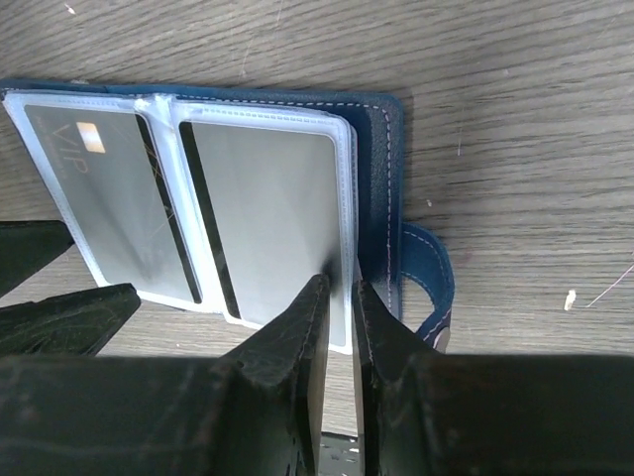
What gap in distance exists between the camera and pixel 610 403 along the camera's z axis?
0.030 metres

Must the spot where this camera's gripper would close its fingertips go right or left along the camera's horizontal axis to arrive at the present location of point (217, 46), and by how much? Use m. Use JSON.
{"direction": "left", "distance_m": 0.038}

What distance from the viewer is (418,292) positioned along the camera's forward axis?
152 mm

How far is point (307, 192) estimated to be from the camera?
0.441ft

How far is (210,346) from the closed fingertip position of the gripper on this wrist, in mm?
107

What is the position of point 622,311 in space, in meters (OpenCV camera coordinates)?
(0.094, 0.023, 0.124)

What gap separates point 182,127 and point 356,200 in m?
0.061

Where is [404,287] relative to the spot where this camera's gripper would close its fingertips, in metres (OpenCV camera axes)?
(0.024, 0.000, 0.004)

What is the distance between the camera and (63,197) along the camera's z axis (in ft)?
0.611

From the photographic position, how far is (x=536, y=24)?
95mm

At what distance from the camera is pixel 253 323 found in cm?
18.1

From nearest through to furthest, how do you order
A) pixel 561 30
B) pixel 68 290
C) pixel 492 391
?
pixel 492 391, pixel 561 30, pixel 68 290

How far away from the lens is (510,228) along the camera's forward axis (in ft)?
0.408

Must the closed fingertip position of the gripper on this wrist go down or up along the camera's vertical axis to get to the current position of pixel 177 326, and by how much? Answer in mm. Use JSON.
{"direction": "down", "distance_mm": 29}

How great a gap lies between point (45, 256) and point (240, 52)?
0.476ft

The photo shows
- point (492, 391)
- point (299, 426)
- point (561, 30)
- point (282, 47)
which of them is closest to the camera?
point (492, 391)

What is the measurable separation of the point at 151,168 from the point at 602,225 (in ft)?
0.478

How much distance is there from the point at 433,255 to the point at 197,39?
0.098 m

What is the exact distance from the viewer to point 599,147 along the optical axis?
103mm

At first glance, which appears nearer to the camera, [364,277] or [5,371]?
[5,371]

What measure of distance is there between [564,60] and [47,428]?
0.377ft

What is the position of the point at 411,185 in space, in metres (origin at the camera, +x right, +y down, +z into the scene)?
(0.029, -0.016, 0.130)

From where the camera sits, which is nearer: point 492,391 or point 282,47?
point 492,391

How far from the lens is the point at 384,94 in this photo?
0.117m

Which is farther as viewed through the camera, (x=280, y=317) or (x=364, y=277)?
(x=364, y=277)

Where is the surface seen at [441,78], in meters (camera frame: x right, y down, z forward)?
(0.033, -0.042, 0.110)

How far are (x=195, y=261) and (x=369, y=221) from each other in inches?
3.06
